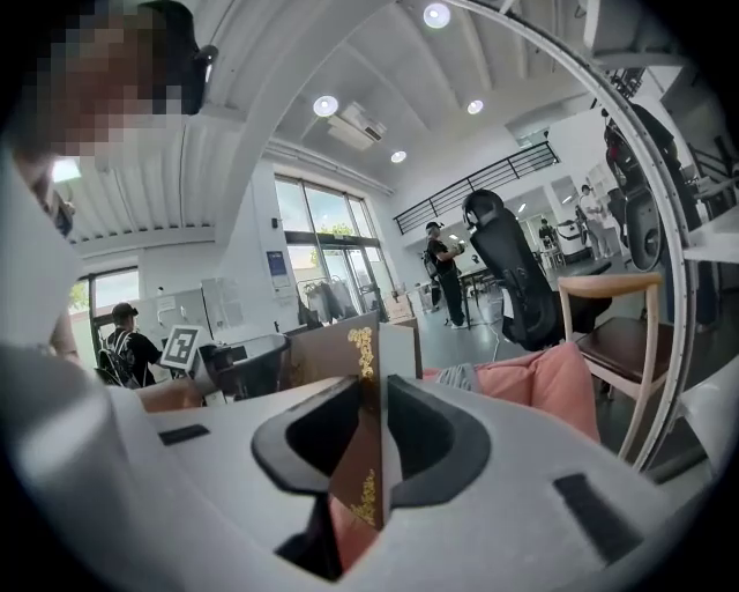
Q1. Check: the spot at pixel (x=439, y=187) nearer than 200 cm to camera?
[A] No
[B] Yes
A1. [A]

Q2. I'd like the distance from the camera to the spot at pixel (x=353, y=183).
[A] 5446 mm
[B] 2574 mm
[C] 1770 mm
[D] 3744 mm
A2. [A]

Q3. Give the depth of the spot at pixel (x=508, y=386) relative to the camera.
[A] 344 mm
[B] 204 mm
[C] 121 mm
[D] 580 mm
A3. [A]

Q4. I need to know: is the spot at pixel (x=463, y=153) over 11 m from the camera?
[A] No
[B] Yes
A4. [A]

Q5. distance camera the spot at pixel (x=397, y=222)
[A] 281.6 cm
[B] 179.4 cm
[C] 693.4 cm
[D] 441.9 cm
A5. [C]

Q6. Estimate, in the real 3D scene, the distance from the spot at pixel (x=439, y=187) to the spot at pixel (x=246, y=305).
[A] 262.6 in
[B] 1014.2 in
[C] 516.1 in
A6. [A]

